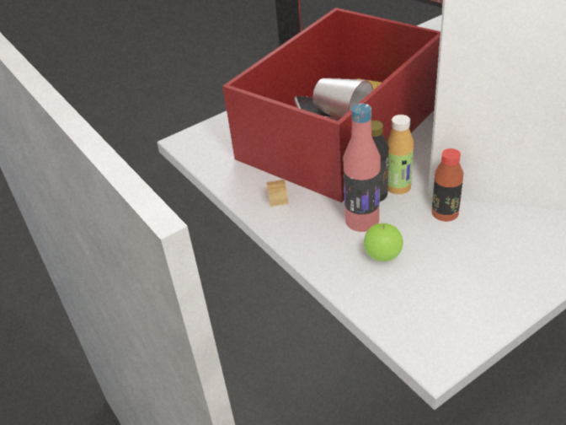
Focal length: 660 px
Operator: Depth of the bottle at (361, 173) from the viewer?
Robot: 106 centimeters
Operator: In three-dimensional space, how far apart are the block at (277, 192) and point (424, 152)?
Robot: 32 centimeters
Operator: Camera distance of the block at (277, 192)?
Robot: 119 centimeters
Operator: how far away is point (306, 188) from the camera in this shot
Robot: 124 centimeters
Operator: Would you say point (189, 150) is behind point (439, 24), depth-wise, from the camera's view? Write 1 for yes and 0 for no.
Robot: 0
Operator: Between point (174, 143) and point (233, 383), which is nearer the lens?
Robot: point (174, 143)
Operator: From where this photo was taken, how far away is point (424, 152)?
Robot: 130 centimeters
